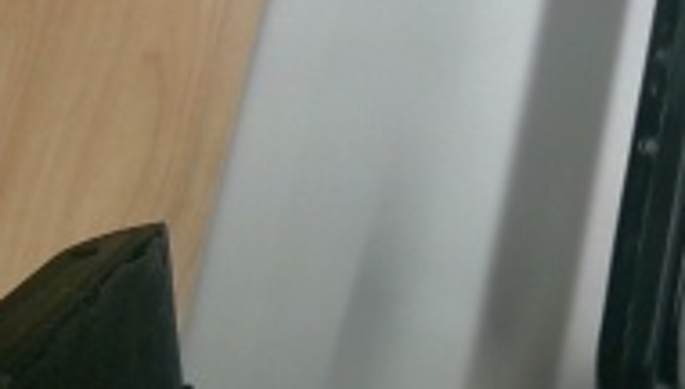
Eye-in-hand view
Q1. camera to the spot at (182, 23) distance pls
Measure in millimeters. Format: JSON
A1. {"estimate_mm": 311}

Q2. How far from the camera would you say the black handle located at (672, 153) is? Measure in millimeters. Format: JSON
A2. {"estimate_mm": 88}

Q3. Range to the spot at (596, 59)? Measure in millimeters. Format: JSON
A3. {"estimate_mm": 125}

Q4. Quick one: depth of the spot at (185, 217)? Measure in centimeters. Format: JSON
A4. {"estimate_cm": 29}

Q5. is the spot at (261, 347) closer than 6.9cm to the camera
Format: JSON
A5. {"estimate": false}

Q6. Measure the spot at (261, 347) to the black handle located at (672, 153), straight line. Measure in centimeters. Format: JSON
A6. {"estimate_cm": 7}

